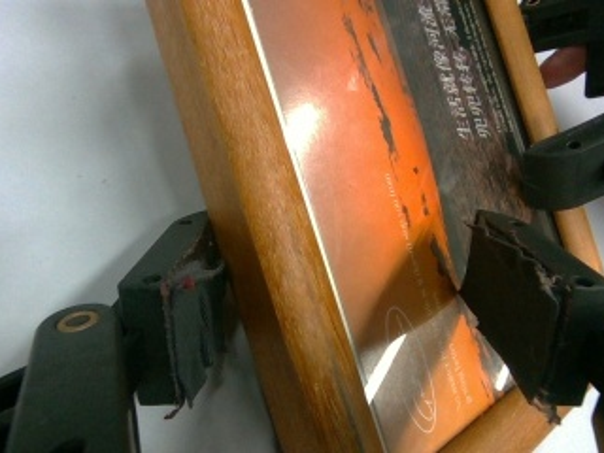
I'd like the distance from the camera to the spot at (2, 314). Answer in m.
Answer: 0.087 m
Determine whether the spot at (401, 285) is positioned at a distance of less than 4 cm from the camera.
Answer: No
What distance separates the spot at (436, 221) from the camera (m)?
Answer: 0.105 m
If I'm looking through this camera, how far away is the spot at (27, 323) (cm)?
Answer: 8.8 cm
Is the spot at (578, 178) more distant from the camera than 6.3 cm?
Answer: Yes
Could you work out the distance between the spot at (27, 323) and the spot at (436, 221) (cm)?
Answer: 9.8 cm
